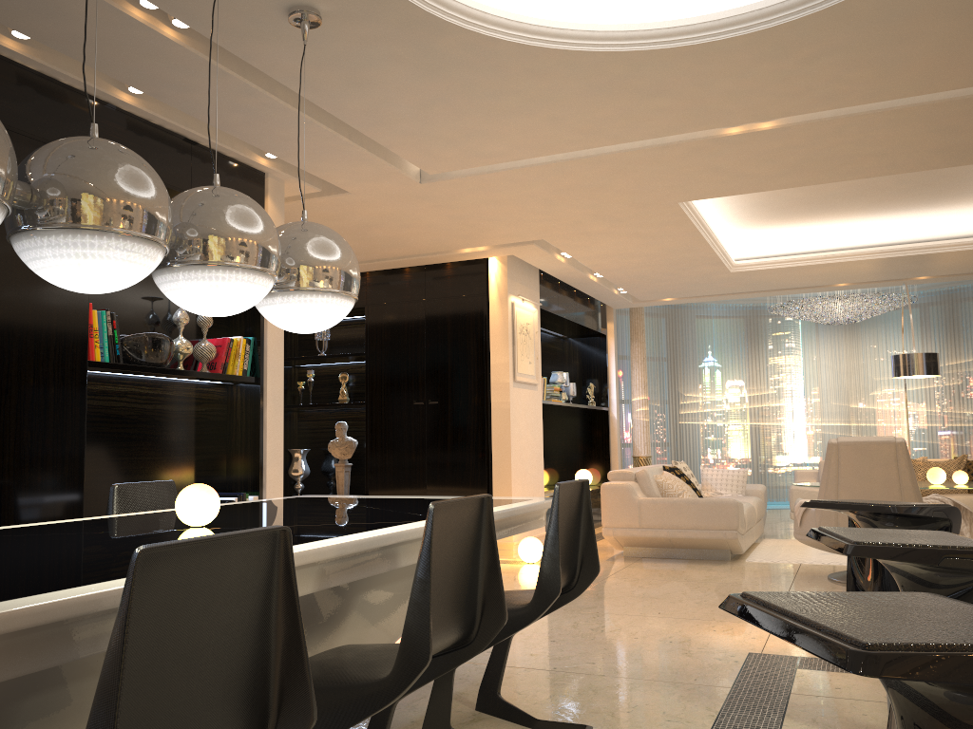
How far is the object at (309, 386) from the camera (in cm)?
847.9
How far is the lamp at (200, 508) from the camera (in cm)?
246.7
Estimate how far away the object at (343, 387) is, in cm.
834.1
